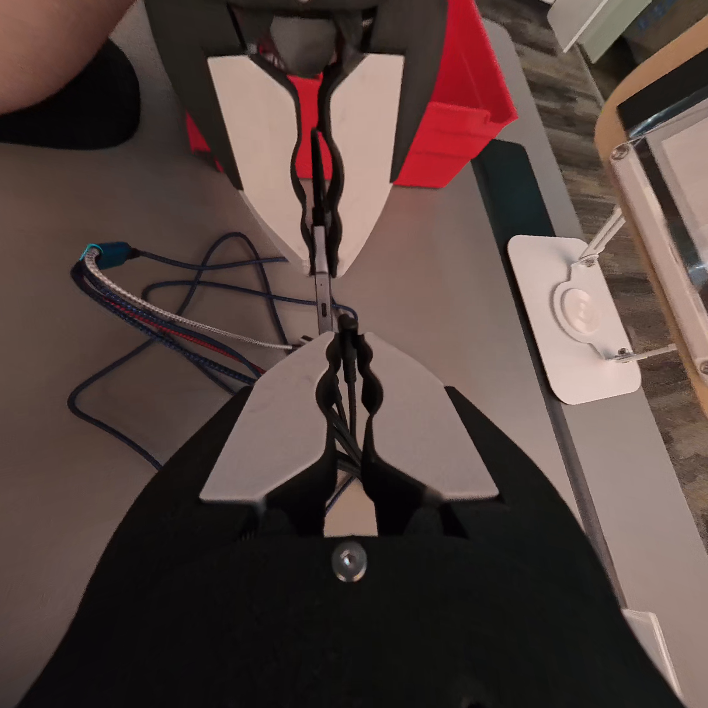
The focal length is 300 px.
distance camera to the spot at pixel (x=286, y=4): 8.7 centimetres
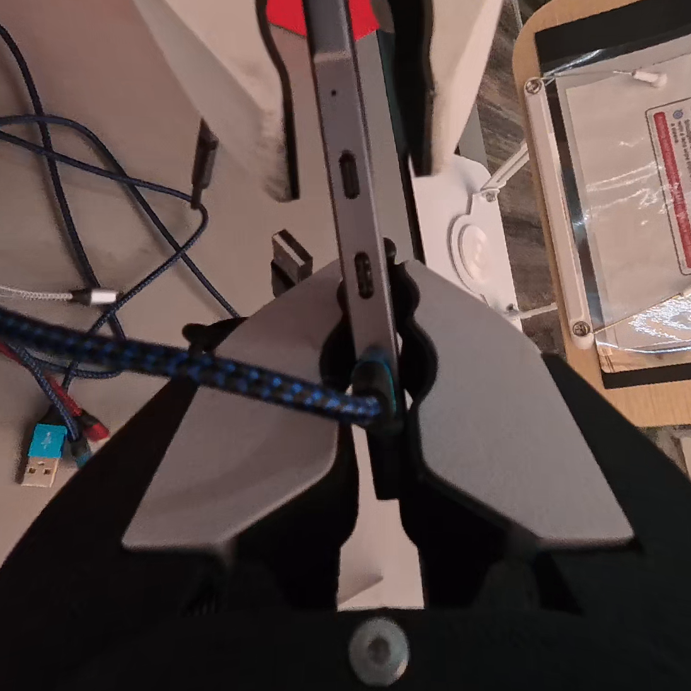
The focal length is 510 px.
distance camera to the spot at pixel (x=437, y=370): 9.2 centimetres
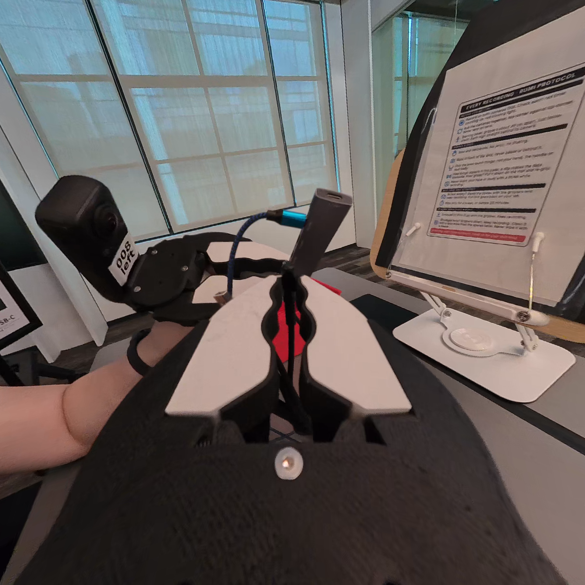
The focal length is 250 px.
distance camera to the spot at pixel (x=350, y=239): 374.0 centimetres
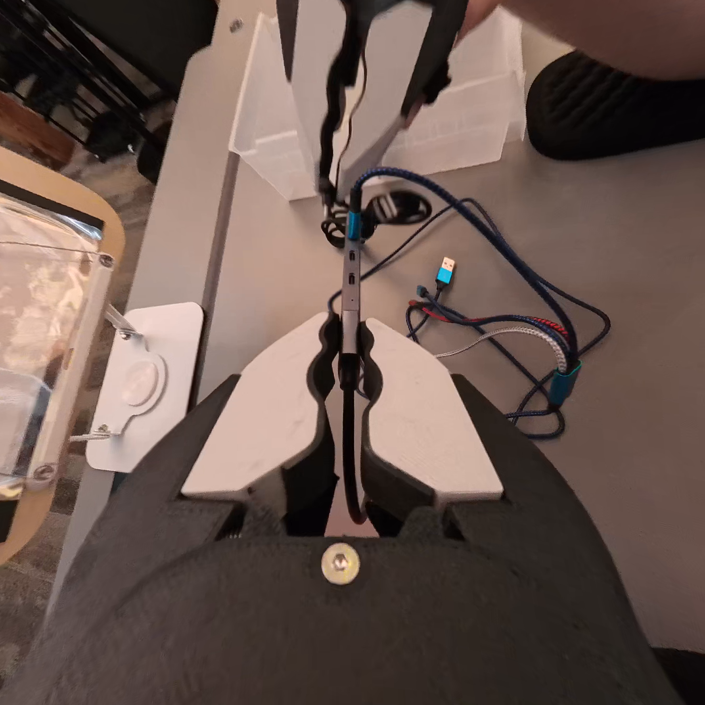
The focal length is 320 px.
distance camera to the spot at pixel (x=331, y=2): 14.6 centimetres
